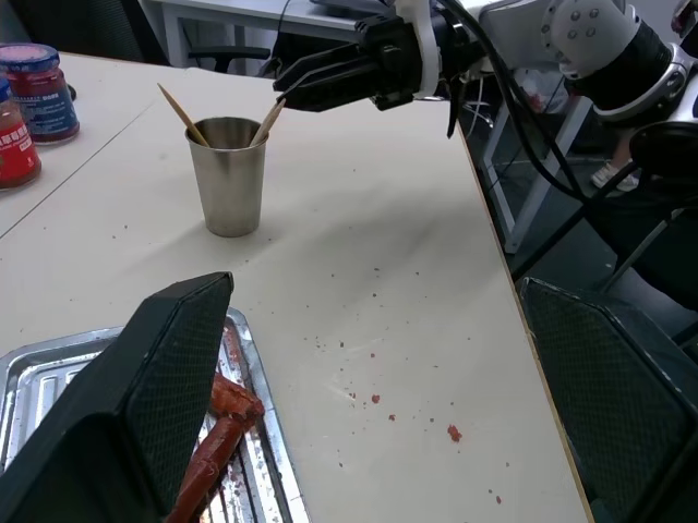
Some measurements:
Input: If a gradient fades the image to black at its bottom edge, which of the sausage at (231, 400) or the metal cup at (229, 169) would be dimmed more?
A) the metal cup B) the sausage
Output: B)
Input: If the screen darkens row by row starting at the bottom, which of the sausage at (231, 400) or the wooden skewer at (200, 136) goes dark first?
A) the sausage B) the wooden skewer
Output: A)
